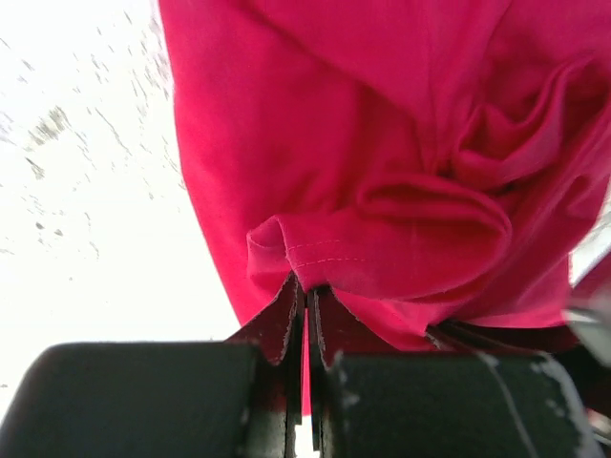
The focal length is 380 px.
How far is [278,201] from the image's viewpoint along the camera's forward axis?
0.170m

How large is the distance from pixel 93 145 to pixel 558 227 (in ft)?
0.727

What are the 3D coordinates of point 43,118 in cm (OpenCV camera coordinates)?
(-11.4, -4.8, 15.7)

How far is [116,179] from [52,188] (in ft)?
0.099

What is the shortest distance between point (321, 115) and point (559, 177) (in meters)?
0.100

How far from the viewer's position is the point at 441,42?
0.136 m

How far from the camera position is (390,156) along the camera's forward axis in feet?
0.528

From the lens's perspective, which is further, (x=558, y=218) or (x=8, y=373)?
(x=8, y=373)

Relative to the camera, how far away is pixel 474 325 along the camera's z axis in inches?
7.96

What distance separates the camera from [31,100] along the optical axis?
0.154 metres

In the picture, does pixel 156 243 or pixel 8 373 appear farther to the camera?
pixel 8 373

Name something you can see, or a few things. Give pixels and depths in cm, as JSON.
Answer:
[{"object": "crimson t-shirt", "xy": [382, 143], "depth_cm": 16.0}]

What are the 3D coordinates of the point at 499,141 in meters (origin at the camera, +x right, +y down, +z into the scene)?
(0.074, -0.035, 0.146)

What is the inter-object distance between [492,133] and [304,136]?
76mm

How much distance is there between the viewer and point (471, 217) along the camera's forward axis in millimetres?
153

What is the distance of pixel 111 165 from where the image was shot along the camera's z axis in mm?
170

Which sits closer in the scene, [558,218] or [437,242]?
[437,242]

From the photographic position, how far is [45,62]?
148 millimetres
